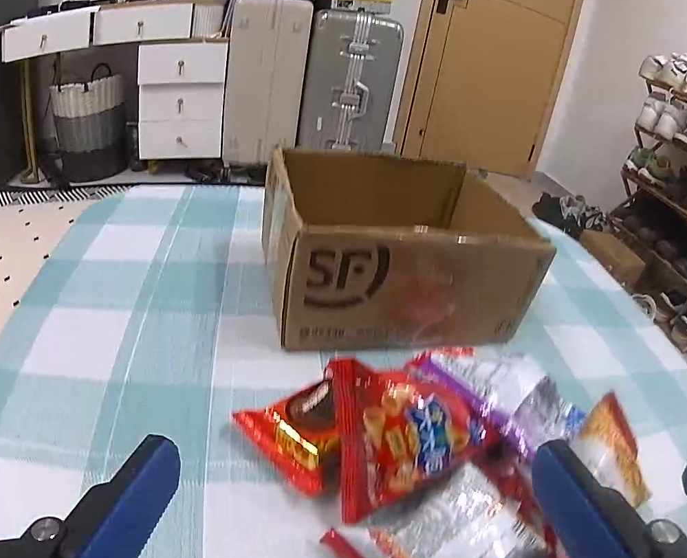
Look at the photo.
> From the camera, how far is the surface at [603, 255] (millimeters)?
1665 mm
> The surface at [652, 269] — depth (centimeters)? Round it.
168 cm
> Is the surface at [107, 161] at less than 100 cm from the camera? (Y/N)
N
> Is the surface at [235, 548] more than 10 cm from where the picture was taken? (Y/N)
Y
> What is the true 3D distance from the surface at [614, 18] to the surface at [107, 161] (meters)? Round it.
3.27 m
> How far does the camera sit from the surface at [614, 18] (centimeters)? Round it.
206 cm
